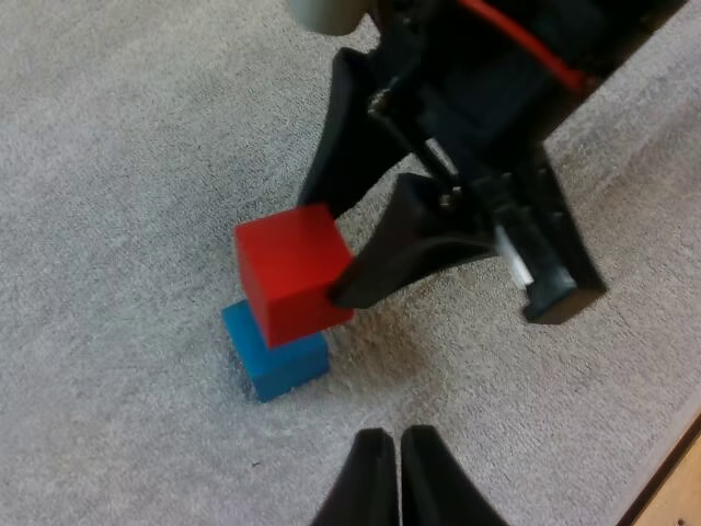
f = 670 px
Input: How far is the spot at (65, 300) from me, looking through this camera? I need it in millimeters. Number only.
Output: 375
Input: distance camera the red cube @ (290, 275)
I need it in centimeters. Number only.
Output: 25.3
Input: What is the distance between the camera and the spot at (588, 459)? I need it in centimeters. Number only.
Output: 33.2
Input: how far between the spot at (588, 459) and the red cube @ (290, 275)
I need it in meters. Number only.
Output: 0.184
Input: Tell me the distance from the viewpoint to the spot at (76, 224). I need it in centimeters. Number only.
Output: 39.8
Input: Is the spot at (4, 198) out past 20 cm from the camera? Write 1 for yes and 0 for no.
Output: 1
